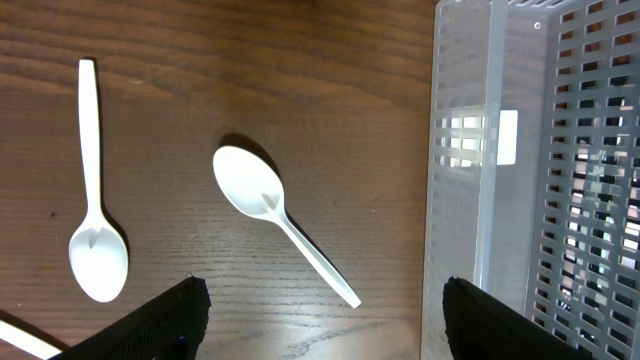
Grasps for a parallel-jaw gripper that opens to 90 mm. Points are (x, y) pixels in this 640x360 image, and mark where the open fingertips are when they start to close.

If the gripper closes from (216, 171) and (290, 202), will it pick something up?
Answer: No

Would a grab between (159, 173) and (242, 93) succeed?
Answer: No

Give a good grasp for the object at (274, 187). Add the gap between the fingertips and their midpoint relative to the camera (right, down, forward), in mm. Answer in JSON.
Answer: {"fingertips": [[225, 214], [284, 160]], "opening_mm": 58, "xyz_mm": [-50, 5, 239]}

